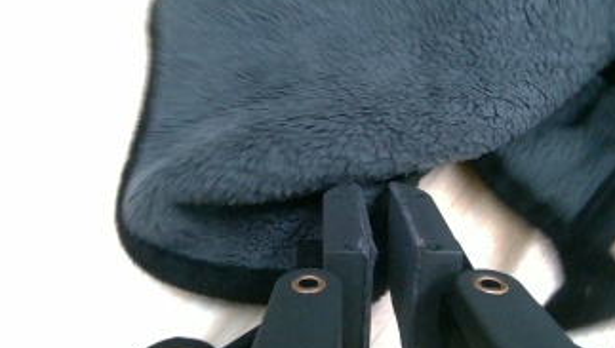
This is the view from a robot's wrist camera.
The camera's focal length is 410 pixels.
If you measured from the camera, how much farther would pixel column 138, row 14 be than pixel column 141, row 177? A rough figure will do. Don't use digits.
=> six centimetres
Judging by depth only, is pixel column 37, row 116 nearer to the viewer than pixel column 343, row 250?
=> no
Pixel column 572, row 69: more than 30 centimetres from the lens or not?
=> no
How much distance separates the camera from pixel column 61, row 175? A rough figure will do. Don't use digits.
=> fourteen centimetres
